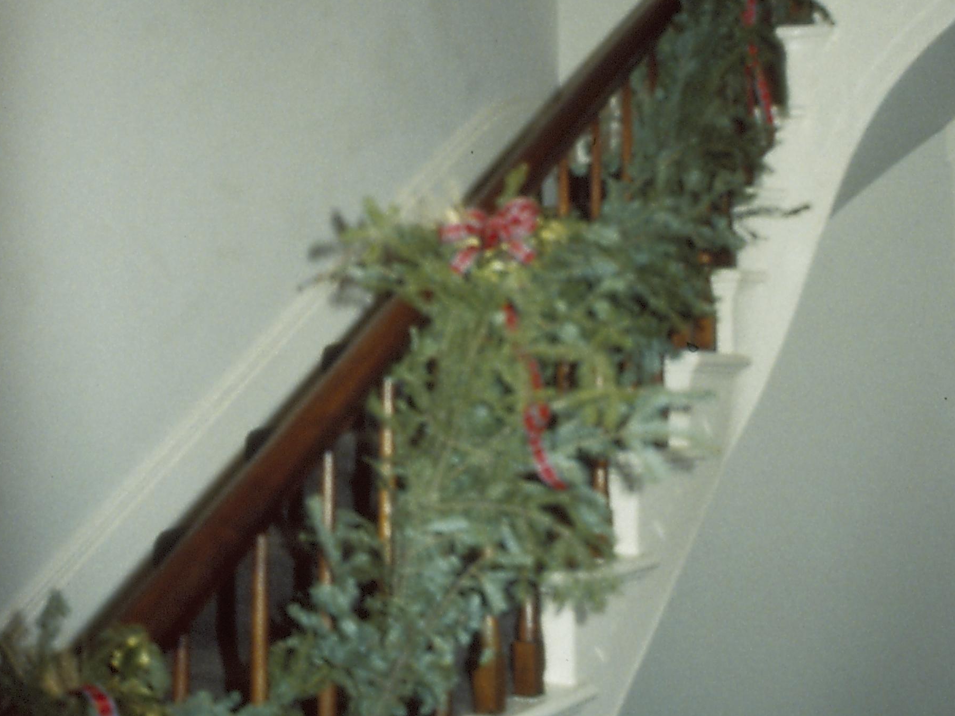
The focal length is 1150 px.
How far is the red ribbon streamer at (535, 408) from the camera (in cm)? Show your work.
Opposite edges: (513, 306), (551, 487)
True span ≈ 29.1 cm
Span in pixels = √((551 - 513)² + (487 - 306)²) = 185 px
Depth = focal length · true span / span in pixels = 1150 · 29.1 / 185 = 180.9 cm
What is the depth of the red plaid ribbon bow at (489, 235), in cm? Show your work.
Opposite edges: (440, 237), (539, 211)
True span ≈ 17.0 cm
Span in pixels = √((539 - 440)² + (237 - 211)²) = 102 px
Depth = focal length · true span / span in pixels = 1150 · 17.0 / 102 = 191.7 cm
